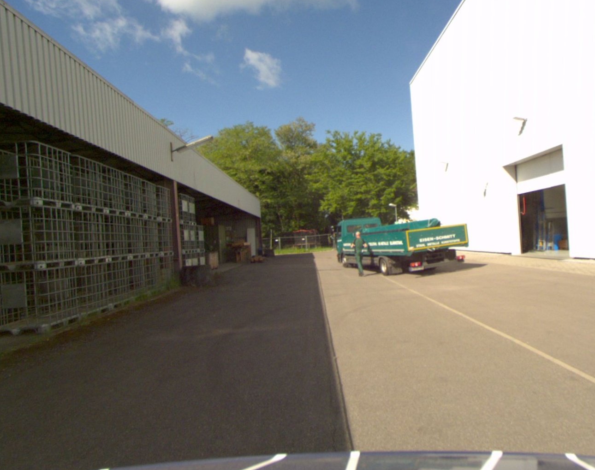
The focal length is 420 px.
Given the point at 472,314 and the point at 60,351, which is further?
the point at 472,314

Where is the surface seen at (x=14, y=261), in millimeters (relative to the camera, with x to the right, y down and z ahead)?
(-5406, 531, 9073)

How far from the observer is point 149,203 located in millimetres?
13792

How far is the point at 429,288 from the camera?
12.3 meters

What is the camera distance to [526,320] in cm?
702

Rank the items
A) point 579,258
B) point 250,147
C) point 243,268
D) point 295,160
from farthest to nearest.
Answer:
point 295,160 → point 250,147 → point 243,268 → point 579,258

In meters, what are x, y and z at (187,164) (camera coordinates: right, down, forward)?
(-4.25, -2.80, 17.75)

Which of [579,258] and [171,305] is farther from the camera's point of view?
[579,258]

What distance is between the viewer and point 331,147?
5689 cm

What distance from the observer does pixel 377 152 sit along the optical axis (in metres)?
51.6

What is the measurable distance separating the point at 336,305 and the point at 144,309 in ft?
16.7

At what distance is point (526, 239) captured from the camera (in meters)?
22.8

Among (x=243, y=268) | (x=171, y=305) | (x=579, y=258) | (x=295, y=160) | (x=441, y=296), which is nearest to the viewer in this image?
(x=441, y=296)

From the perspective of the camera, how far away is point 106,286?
11659 mm

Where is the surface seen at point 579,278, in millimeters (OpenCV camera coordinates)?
(7906, 1221, 10695)

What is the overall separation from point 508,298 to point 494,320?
234 cm

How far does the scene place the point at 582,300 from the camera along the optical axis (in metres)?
8.09

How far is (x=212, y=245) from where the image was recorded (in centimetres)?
2836

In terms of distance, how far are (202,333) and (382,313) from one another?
369 centimetres

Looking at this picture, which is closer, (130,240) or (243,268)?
(130,240)

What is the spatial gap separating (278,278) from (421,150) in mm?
20944

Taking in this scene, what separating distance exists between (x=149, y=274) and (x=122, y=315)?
315cm

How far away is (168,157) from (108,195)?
4.18m
